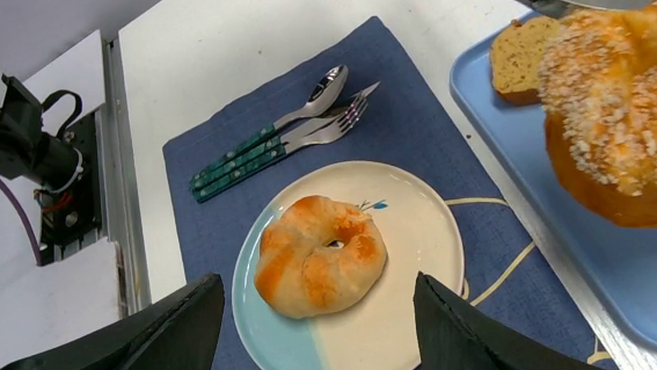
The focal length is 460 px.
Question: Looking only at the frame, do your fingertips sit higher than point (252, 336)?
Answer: Yes.

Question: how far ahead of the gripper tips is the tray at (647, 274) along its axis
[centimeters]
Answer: Estimated 9.0 centimeters.

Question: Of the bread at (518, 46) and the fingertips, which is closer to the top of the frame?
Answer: The bread at (518, 46) is nearer the top of the frame than the fingertips.

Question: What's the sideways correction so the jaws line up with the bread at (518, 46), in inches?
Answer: Approximately 6.3 inches to the right.

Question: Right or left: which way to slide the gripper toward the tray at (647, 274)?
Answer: Hmm, right.

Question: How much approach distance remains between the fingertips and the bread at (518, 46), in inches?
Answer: Around 11.3 inches to go.

